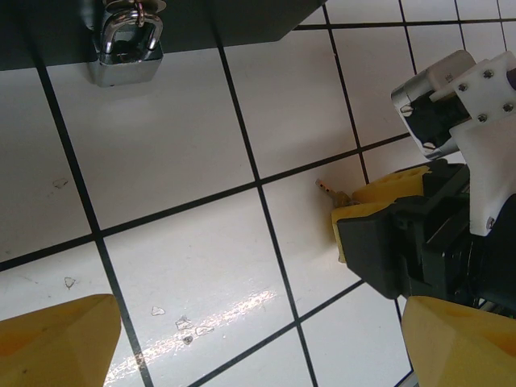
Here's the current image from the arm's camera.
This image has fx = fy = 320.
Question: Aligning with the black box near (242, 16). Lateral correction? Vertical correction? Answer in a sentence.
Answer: Move 10 mm to the left and 83 mm up.

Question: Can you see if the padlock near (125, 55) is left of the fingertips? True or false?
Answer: True.

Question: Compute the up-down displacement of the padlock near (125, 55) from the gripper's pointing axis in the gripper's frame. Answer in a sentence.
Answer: Moving 65 mm up aligns it.

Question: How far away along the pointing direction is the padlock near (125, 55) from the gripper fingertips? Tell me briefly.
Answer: Close to 87 mm.

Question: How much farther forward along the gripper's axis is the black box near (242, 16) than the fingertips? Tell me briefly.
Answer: About 125 mm, forward only.

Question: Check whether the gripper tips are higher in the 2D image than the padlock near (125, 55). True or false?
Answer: False.

